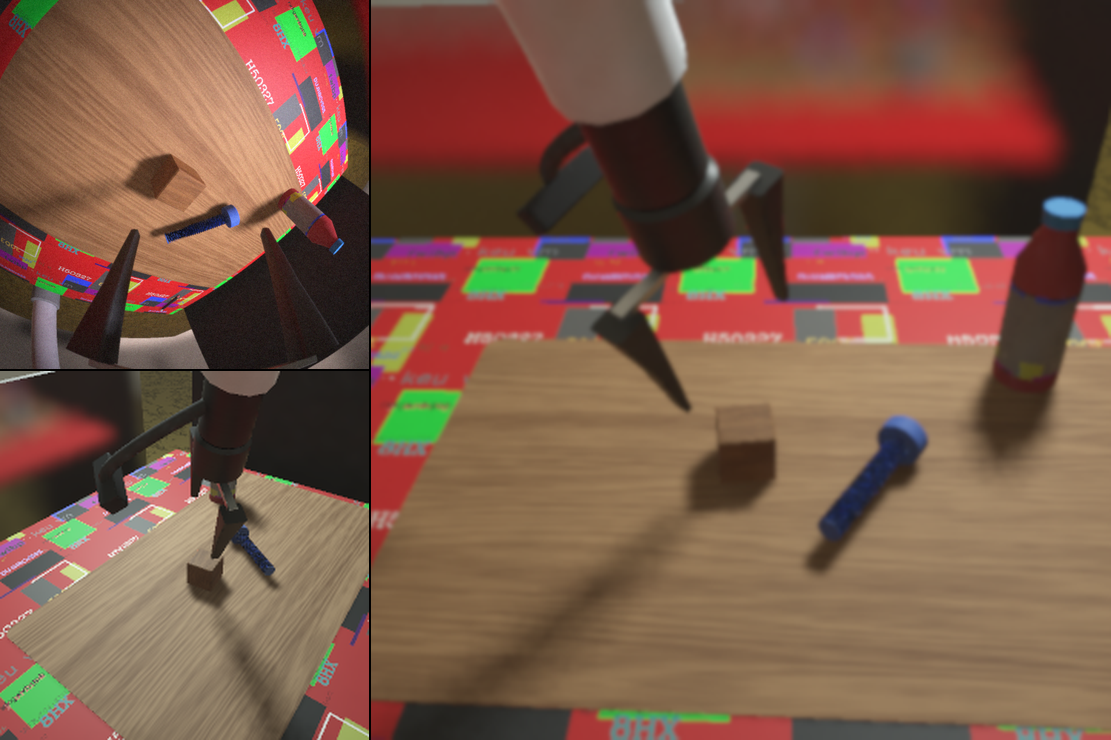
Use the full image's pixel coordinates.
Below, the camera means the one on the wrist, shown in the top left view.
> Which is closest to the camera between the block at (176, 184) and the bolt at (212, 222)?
The block
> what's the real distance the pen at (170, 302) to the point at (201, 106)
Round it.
0.54m
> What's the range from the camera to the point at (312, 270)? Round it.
0.41m
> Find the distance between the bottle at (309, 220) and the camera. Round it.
0.27m
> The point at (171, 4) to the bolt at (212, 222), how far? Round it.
0.31m
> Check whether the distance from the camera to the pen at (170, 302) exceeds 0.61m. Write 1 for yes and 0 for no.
0
